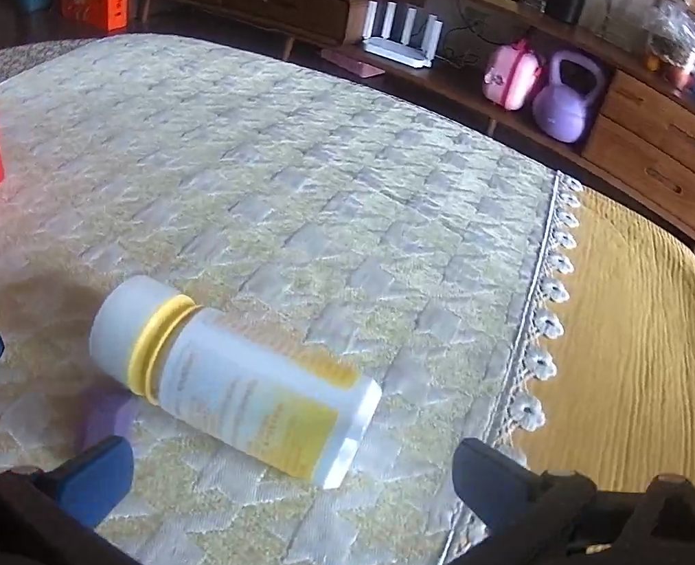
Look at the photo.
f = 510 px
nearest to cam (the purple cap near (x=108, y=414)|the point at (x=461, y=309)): The purple cap near (x=108, y=414)
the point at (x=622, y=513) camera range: 7.7 centimetres
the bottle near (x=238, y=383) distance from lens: 16.9 centimetres
